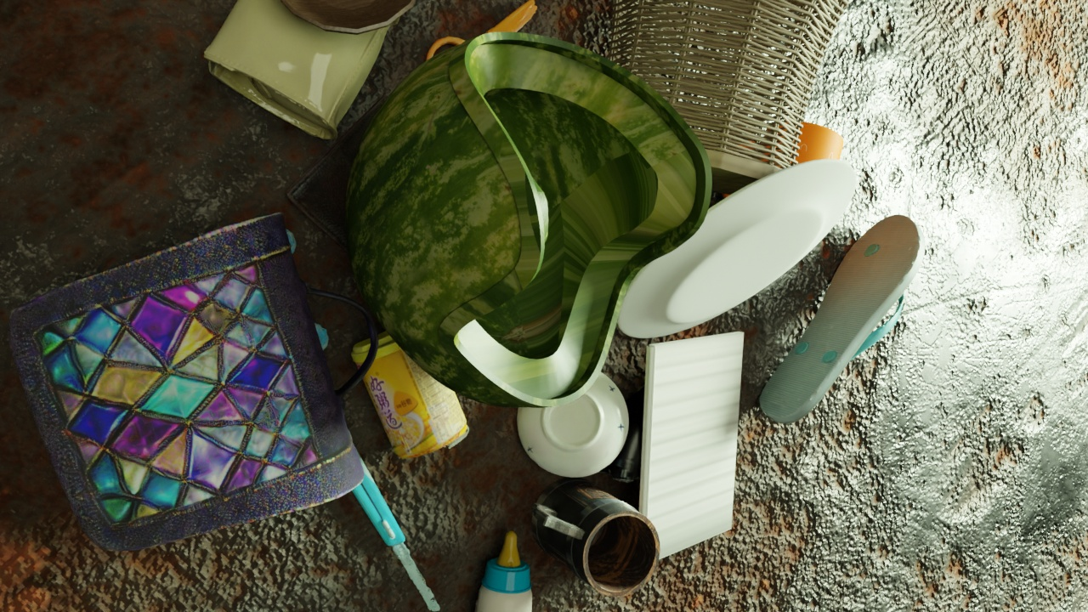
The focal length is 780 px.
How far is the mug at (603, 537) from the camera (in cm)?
69.9
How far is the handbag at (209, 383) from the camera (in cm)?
56.8
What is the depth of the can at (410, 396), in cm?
65.8
